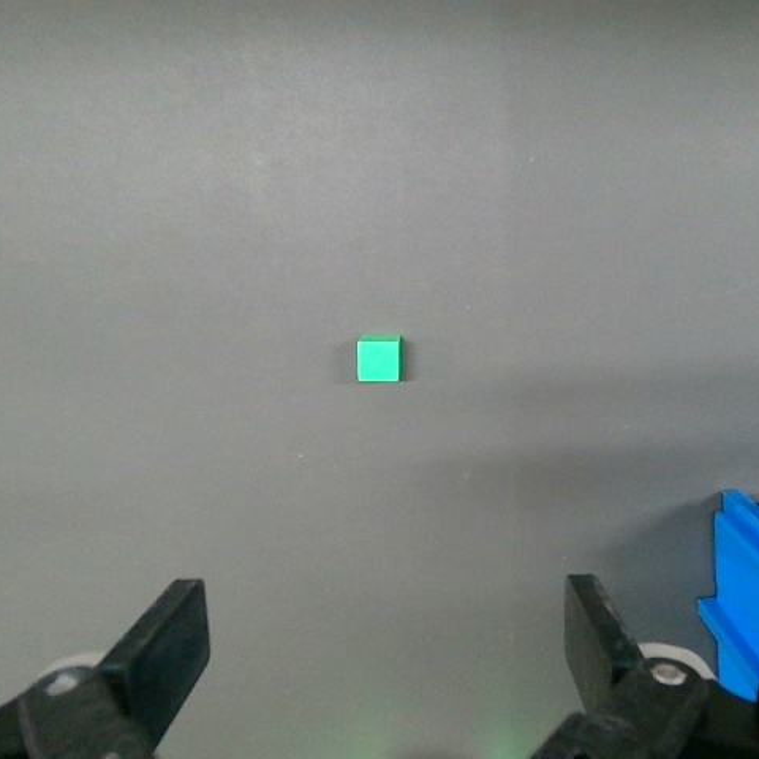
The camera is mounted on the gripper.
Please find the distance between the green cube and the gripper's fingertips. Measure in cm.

37.3

